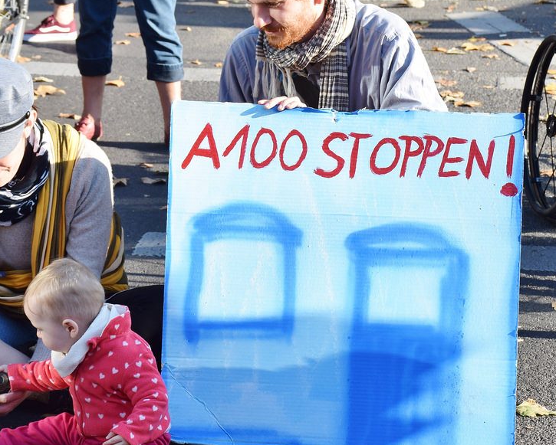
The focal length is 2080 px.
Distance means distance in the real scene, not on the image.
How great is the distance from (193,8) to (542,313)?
1101 cm

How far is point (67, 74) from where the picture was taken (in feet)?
46.7

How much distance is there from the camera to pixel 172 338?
5.94 metres

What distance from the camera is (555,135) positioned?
31.0 ft

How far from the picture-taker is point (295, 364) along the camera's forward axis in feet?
19.4

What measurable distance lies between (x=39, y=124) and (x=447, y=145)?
1196 mm

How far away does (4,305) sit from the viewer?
21.4ft

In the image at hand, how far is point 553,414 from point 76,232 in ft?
5.14

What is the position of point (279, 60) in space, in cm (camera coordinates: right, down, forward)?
(0, -51, 653)

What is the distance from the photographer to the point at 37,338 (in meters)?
6.67

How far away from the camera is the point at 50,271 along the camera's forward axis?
17.8ft

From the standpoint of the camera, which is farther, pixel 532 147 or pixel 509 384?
pixel 532 147

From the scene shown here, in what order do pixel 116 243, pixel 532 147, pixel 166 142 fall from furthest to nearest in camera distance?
pixel 166 142, pixel 532 147, pixel 116 243

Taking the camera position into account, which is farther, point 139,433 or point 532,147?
point 532,147

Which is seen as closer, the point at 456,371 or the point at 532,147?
the point at 456,371

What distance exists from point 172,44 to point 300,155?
196 inches

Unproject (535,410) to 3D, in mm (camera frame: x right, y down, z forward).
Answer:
(795, 582, 6452)

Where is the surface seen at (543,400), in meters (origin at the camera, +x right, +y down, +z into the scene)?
(0.84, 0.56, 6.61)

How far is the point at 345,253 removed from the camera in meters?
5.90

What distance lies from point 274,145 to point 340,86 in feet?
2.51

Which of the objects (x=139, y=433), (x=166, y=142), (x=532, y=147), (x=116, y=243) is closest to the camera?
(x=139, y=433)

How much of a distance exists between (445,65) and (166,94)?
13.7 feet

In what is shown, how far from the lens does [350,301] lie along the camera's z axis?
5.90 m
